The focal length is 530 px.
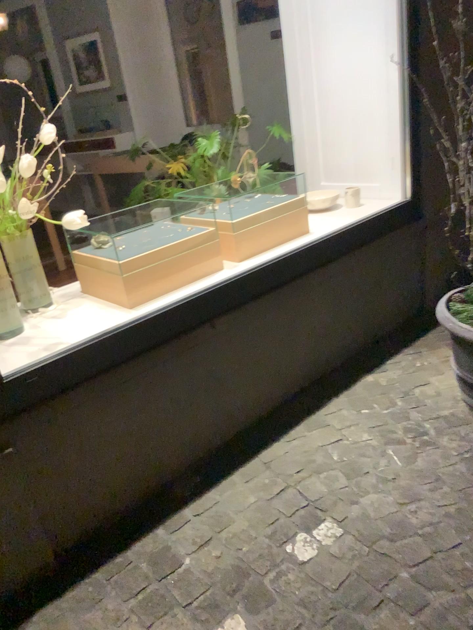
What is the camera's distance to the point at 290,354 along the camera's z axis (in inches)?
92.0

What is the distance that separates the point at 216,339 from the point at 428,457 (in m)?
0.90

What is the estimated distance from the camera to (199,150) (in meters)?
3.10

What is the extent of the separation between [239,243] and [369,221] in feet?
2.44

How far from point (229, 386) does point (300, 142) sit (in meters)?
1.75

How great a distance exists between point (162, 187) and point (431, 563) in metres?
2.49

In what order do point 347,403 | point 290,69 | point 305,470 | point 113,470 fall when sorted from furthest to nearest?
point 290,69, point 347,403, point 305,470, point 113,470

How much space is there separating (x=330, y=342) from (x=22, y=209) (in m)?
1.48

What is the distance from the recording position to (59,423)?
1.62 metres

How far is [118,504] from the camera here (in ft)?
6.04

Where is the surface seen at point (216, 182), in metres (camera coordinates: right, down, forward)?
(-0.11, -0.75, 3.14)

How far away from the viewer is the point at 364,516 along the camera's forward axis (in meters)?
1.74

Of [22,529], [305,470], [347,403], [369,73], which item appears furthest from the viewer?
[369,73]

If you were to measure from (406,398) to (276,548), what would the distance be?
963mm

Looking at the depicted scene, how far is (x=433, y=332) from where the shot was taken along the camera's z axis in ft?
9.26

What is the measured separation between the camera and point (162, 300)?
200 centimetres

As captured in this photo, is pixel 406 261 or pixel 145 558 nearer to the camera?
pixel 145 558

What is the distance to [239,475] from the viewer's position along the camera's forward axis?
1.97 m

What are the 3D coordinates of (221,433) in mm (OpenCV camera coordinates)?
(-56, 511, 2145)

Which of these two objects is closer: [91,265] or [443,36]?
[91,265]

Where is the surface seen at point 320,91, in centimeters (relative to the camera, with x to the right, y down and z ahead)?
(48, -123, 298)

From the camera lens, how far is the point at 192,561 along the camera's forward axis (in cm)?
164

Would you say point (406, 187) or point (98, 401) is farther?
point (406, 187)
